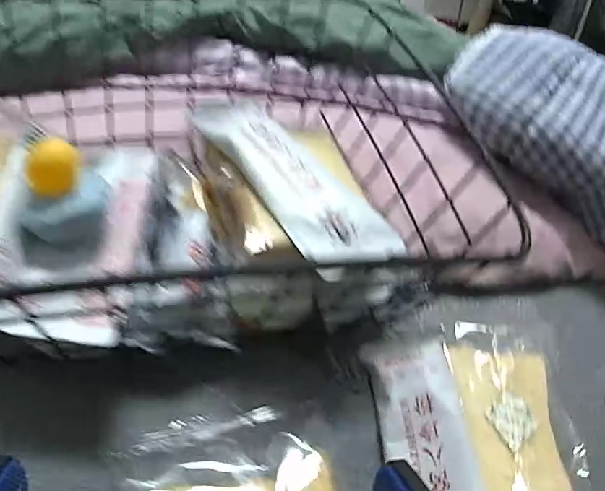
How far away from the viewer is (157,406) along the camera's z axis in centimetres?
19.9

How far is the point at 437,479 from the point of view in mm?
189

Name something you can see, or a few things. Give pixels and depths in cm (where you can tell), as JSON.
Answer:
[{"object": "yellow ball", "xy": [53, 166], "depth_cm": 17.3}, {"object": "white sachet", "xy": [423, 435], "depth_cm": 20.4}, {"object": "green duvet", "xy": [95, 2]}, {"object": "black wire basket", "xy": [503, 258]}]

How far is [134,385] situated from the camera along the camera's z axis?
204mm

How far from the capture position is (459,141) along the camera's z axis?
0.41m

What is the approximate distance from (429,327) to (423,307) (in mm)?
17

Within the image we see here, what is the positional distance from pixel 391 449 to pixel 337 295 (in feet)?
0.27

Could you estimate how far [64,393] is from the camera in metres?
0.19

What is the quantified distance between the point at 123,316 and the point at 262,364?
0.09 meters

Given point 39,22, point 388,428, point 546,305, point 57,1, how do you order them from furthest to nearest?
point 57,1, point 39,22, point 546,305, point 388,428

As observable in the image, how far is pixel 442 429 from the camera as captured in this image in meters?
0.20

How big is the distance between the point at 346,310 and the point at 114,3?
441 mm

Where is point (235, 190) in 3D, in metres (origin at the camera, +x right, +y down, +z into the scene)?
(-0.034, -0.029, 0.228)

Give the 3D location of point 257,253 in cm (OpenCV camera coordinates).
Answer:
(-2.0, 0.4, 20.0)

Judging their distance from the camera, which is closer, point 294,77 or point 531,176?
point 531,176

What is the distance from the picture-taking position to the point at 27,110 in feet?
1.21

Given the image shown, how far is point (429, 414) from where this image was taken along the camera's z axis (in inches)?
8.28
